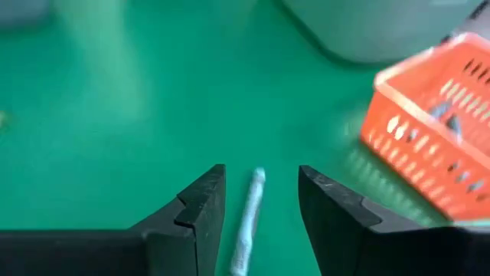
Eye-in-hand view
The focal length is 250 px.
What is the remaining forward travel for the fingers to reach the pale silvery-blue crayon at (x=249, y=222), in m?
0.024 meters.
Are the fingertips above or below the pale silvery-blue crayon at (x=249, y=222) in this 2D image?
Above.
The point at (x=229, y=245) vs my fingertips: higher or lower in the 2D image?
Lower.
